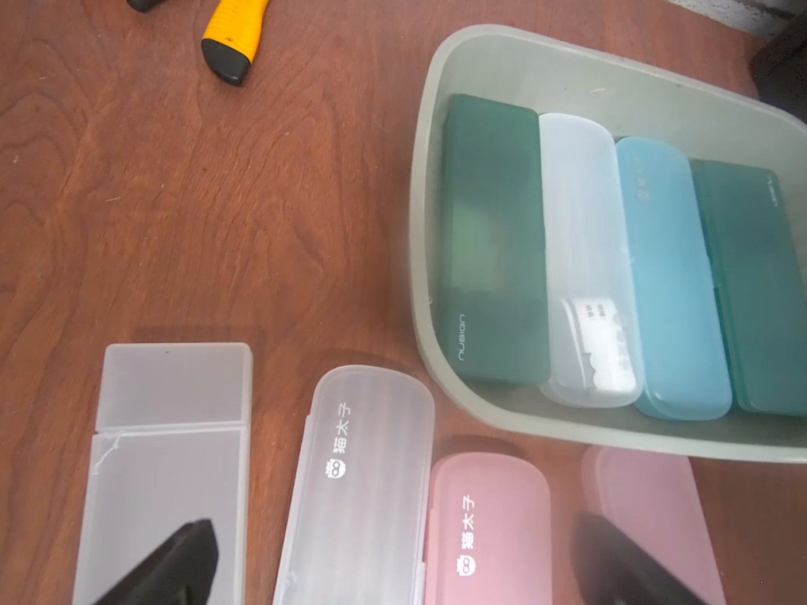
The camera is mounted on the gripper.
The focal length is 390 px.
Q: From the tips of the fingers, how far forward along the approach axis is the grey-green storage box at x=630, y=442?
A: Around 91mm.
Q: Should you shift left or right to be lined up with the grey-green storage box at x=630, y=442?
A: Right.
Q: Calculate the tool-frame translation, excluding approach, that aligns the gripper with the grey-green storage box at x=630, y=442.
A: Right 123mm / down 63mm.
